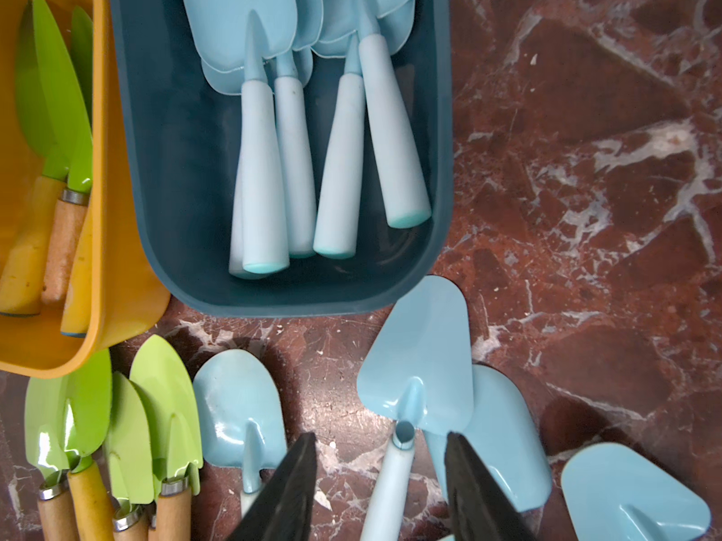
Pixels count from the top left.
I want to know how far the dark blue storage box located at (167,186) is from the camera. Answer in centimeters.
18.4

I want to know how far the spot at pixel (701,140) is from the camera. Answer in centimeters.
15.6

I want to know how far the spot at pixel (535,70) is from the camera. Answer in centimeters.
17.5

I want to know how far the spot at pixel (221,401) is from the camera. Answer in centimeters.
24.2

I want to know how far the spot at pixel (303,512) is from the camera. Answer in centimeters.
8.2

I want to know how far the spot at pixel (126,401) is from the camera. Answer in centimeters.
25.8

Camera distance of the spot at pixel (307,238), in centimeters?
19.0

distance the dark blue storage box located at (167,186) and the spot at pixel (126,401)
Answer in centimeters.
17.9

